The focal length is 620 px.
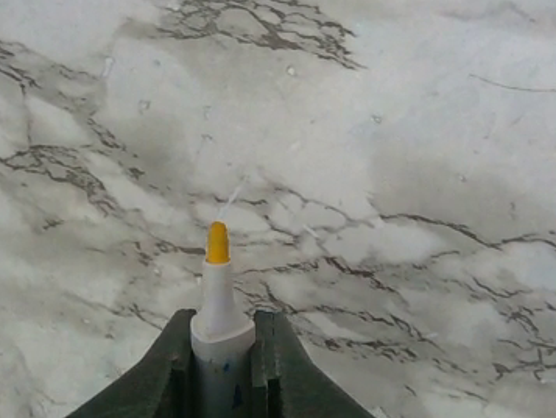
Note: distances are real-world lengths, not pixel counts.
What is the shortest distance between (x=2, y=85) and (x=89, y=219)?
53 mm

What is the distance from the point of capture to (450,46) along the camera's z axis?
7.17 inches

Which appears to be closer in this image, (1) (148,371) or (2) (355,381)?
(1) (148,371)

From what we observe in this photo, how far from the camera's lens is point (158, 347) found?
0.376 feet

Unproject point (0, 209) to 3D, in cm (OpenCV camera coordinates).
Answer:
(-9.7, 0.0, 21.1)

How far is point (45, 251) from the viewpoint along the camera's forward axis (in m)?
0.211

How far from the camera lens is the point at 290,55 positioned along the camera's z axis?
189mm

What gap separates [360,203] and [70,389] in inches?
4.92

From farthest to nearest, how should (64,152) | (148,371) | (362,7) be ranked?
(64,152) > (362,7) > (148,371)

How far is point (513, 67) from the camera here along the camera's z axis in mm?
181

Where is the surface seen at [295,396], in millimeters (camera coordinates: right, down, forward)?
(3, 28, 90)

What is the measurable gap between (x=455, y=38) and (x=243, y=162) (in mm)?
73

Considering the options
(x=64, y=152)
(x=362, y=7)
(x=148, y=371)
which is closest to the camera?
(x=148, y=371)

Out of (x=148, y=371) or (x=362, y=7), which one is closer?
(x=148, y=371)

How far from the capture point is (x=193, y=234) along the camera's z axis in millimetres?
203

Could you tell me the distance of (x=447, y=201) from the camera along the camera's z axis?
0.190 m

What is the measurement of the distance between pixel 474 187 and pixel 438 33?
0.047 m

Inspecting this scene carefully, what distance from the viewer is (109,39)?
196 millimetres

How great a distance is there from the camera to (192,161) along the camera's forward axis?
0.199m

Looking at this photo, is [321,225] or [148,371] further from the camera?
[321,225]

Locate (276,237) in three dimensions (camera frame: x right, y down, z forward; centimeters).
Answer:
(-0.1, 0.9, 19.9)

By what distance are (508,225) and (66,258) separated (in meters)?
0.146
